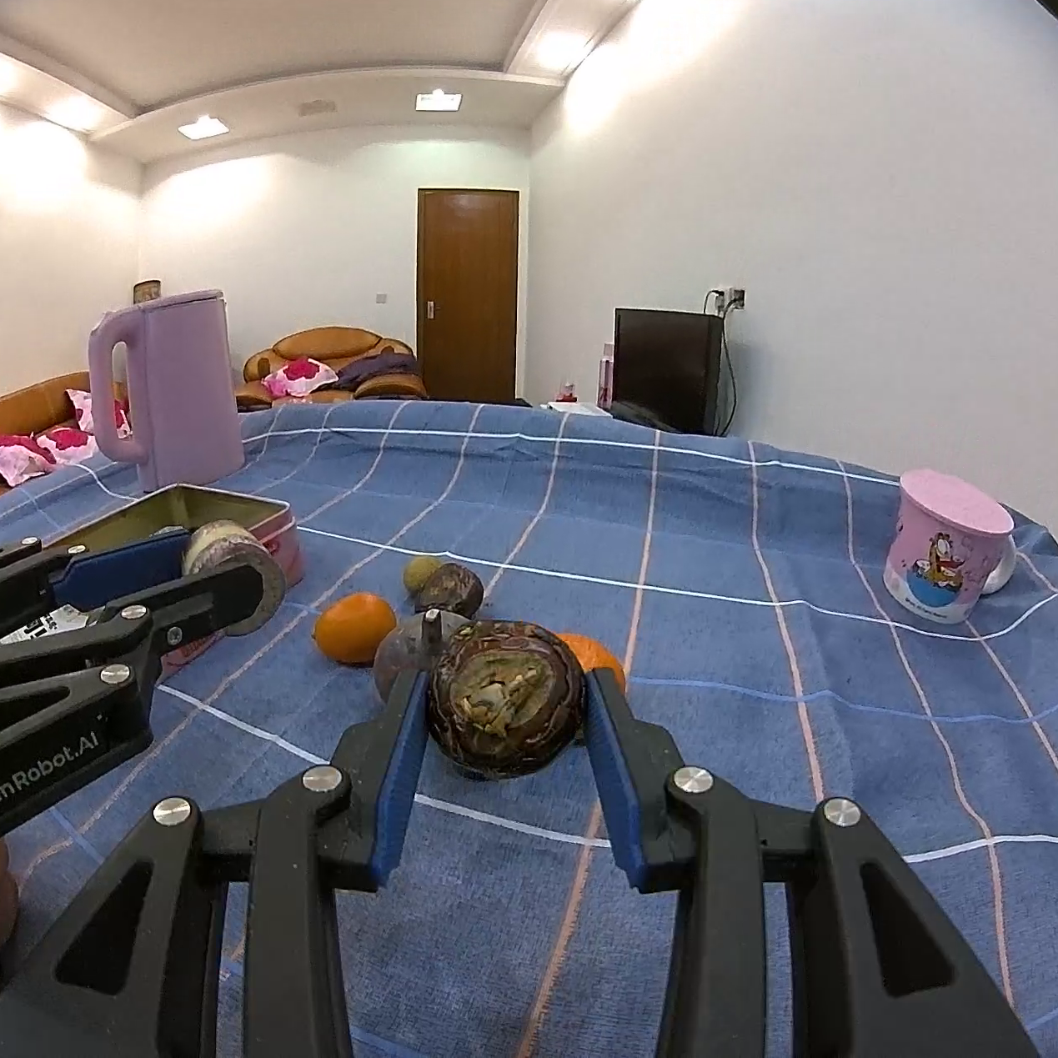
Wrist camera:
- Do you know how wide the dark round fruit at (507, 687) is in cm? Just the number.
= 3.4
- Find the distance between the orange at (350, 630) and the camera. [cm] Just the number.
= 23.2
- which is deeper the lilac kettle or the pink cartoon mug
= lilac kettle
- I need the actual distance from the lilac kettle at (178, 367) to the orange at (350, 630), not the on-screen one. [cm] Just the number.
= 40.8
